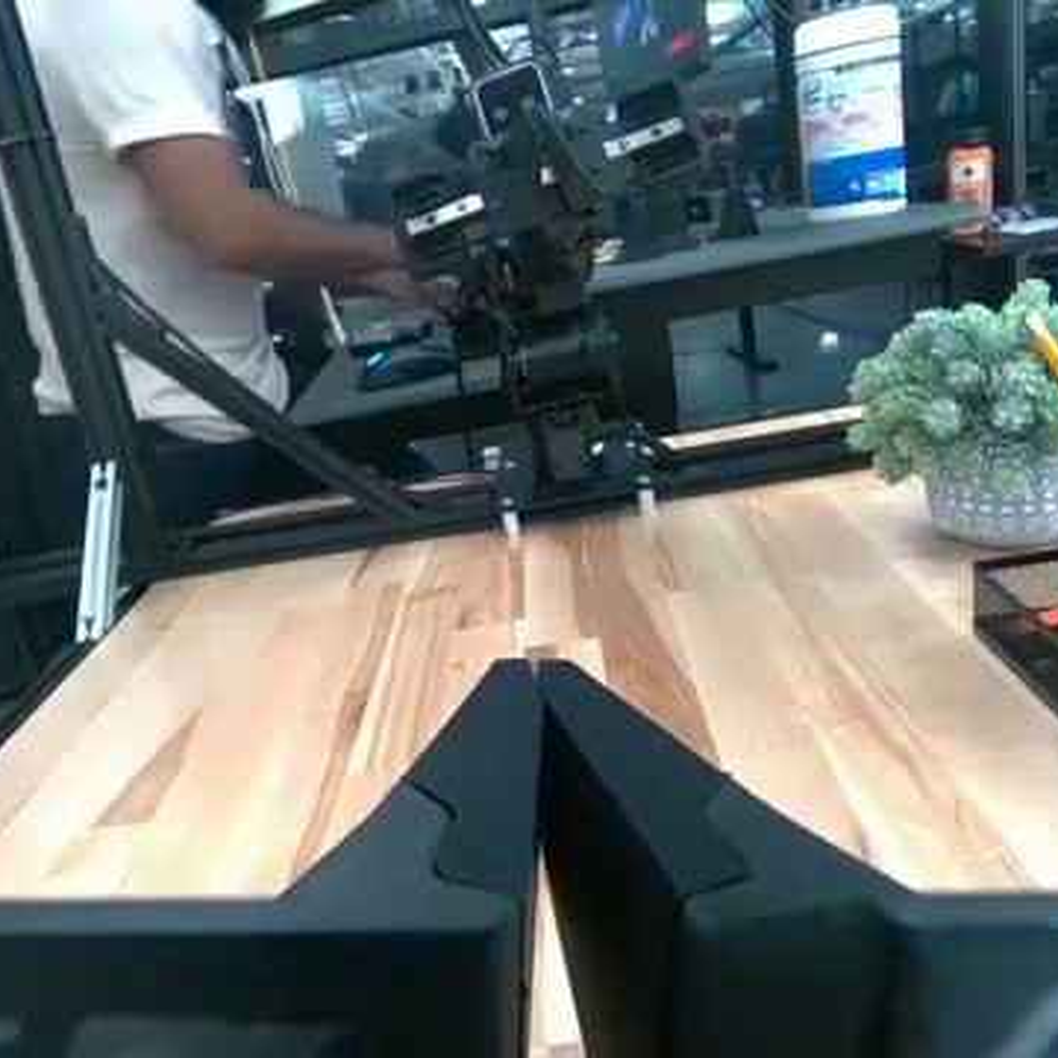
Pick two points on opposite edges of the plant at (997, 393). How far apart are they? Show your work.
True span ~ 10.3 cm
Edges: (936, 309), (1045, 459)
Span in the image = sqrt((1045 - 936)**2 + (459 - 309)**2) = 185 px
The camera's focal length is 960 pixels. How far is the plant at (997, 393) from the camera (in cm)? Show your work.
Depth = focal length * true span / span in the image = 960 * 10.3 / 185 = 53.4 cm
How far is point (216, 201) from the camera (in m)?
1.008
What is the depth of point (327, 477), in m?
0.761
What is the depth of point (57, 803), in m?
0.486
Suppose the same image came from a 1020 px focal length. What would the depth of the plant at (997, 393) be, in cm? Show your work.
Depth = focal length * true span / span in the image = 1020 * 10.3 / 185 = 56.8 cm
